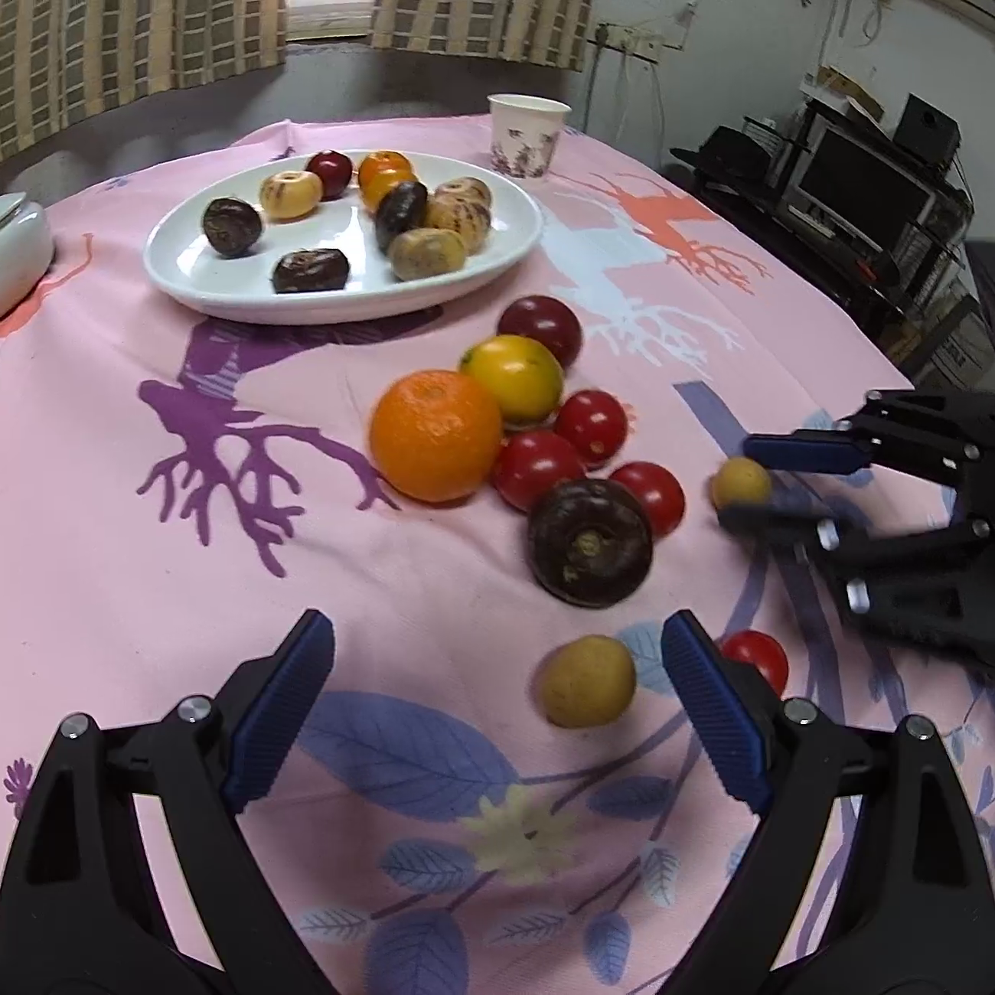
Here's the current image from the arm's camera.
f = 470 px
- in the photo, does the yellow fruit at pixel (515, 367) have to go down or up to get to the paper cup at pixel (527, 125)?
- Up.
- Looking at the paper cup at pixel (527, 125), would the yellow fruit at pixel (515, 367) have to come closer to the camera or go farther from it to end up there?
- Farther.
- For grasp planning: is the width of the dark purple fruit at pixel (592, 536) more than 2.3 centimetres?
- Yes.
